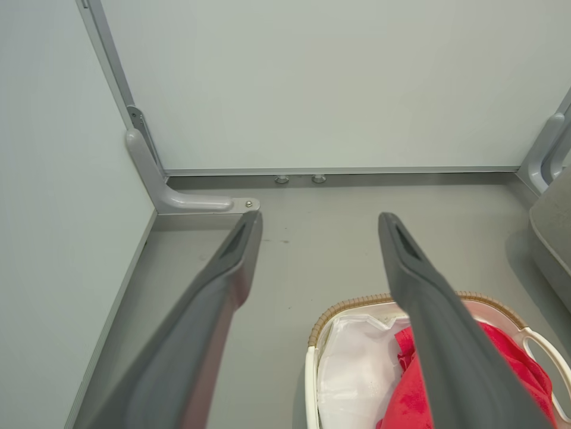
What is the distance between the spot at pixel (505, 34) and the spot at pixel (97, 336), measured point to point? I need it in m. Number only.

0.862

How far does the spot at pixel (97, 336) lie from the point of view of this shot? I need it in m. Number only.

0.429

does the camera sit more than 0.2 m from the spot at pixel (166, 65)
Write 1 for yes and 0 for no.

1

